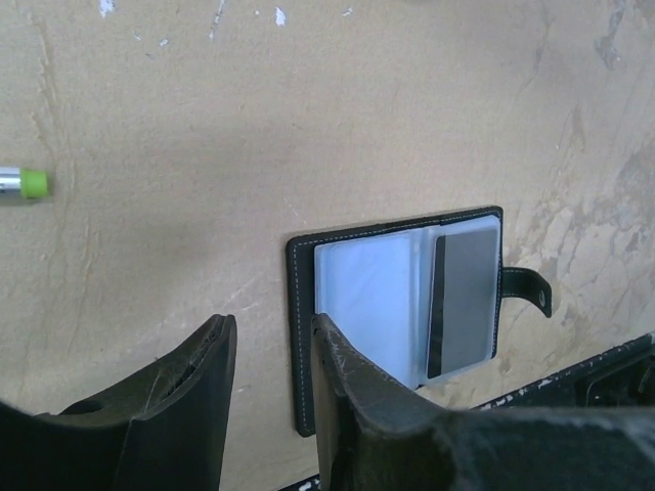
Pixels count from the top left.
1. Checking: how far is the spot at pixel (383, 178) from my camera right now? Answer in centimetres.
Looks like 23 centimetres.
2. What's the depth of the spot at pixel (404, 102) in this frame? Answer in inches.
I'd say 9 inches.
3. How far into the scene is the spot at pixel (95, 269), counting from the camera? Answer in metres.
I'd say 0.16 metres.
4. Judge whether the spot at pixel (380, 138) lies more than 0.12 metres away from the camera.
yes
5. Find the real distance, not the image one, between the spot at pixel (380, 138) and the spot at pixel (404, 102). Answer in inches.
They're about 1 inch apart.
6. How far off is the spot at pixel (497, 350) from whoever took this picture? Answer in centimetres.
31 centimetres.
